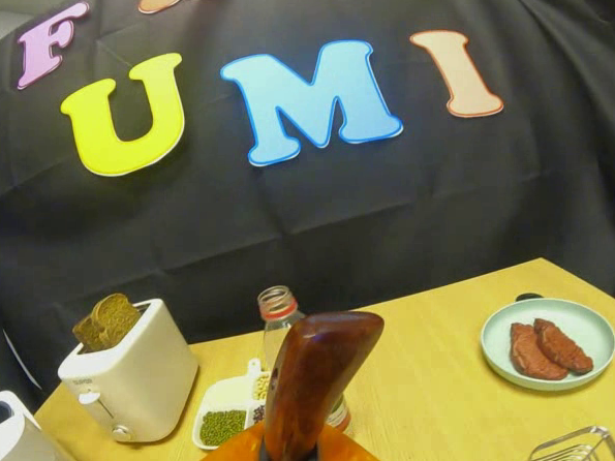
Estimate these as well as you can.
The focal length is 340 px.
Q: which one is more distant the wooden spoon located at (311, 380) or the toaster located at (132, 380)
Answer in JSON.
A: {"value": "toaster"}
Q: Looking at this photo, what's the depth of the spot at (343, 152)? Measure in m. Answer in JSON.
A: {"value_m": 0.716}
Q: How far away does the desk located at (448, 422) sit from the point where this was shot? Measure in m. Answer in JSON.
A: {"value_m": 0.295}
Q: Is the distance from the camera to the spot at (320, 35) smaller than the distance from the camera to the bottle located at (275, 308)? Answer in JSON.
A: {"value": false}
